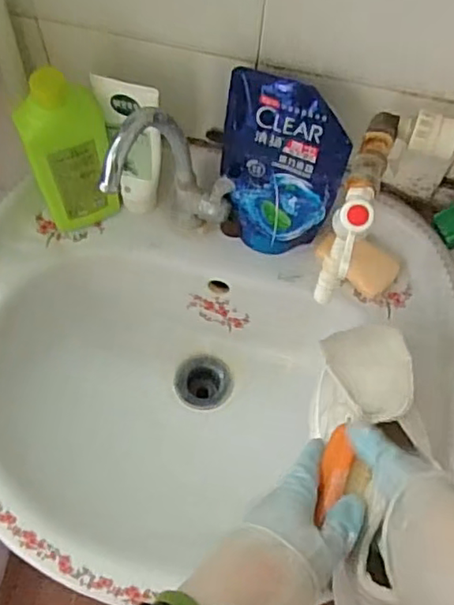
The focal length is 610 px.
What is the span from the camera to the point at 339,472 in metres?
0.456

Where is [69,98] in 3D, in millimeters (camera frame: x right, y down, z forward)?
(-133, -173, 517)

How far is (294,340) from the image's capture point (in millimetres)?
684

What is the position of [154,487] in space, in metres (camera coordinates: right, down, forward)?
(-0.081, 0.206, 0.666)

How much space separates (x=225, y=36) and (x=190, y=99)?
0.080 meters

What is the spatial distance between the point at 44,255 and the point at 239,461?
314mm

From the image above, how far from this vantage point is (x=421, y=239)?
61.1cm

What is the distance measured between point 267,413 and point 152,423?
0.131 meters

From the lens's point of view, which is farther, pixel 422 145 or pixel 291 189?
pixel 291 189

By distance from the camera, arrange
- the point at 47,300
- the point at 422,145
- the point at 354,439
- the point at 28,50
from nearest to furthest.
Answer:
the point at 354,439
the point at 422,145
the point at 28,50
the point at 47,300

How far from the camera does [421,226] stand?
613 millimetres

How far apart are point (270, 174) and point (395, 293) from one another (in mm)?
179

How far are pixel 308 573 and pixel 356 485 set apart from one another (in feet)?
0.291

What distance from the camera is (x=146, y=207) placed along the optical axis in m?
0.642

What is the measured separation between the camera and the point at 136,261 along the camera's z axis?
66.9 centimetres

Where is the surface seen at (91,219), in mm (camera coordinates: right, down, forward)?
(-141, -86, 631)

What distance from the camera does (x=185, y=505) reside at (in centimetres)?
66.7

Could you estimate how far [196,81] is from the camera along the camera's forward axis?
562 mm

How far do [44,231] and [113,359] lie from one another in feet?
0.515

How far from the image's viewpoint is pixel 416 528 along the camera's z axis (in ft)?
1.206

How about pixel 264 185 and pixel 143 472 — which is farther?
pixel 143 472

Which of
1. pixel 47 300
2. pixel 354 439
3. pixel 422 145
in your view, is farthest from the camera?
pixel 47 300

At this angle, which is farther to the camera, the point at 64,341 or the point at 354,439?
the point at 64,341
